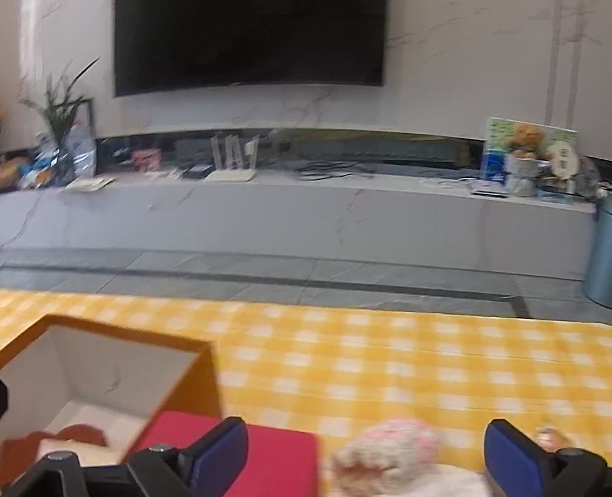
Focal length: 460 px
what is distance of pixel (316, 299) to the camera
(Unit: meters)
1.55

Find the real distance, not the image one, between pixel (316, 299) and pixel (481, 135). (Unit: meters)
0.98

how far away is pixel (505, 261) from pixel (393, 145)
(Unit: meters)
0.66

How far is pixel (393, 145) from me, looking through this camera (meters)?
1.90

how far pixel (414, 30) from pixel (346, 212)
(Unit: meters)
0.80

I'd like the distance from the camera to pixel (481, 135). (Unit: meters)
1.80

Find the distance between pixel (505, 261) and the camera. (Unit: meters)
1.70

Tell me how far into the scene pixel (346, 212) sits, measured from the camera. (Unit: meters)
1.76

